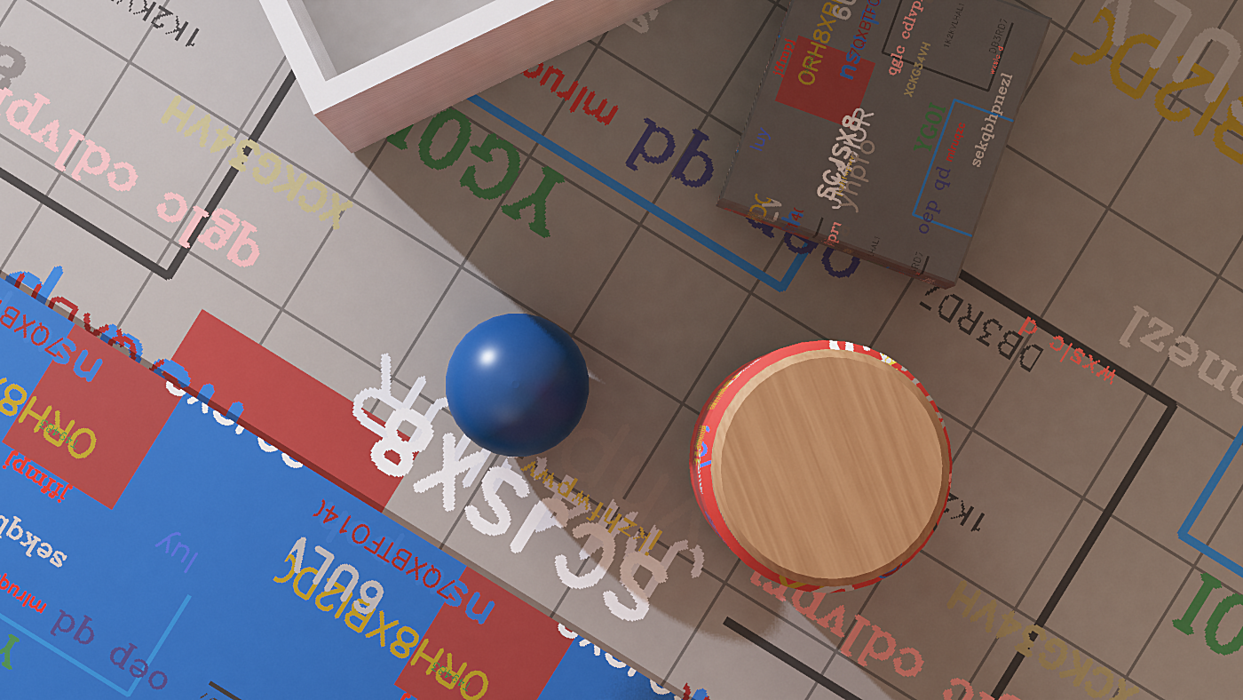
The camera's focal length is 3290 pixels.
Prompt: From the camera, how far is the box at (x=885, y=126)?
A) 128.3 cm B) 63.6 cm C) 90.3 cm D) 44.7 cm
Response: C

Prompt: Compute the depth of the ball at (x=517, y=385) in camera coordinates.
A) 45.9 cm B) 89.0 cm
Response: B

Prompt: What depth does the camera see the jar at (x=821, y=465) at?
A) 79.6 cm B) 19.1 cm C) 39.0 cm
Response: A

